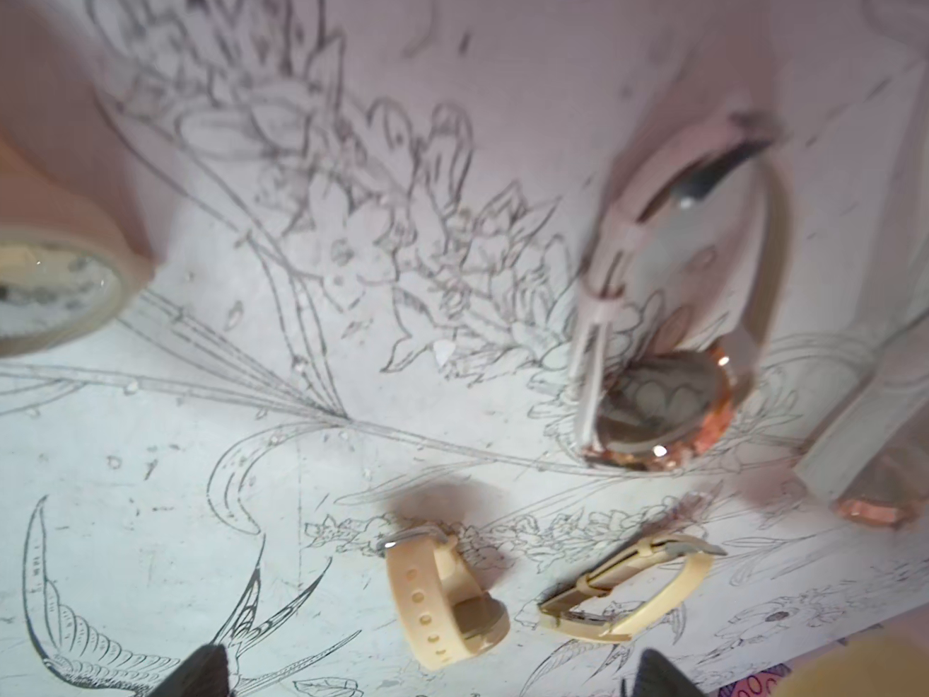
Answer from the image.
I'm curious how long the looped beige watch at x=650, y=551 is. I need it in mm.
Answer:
I'd say 65 millimeters.
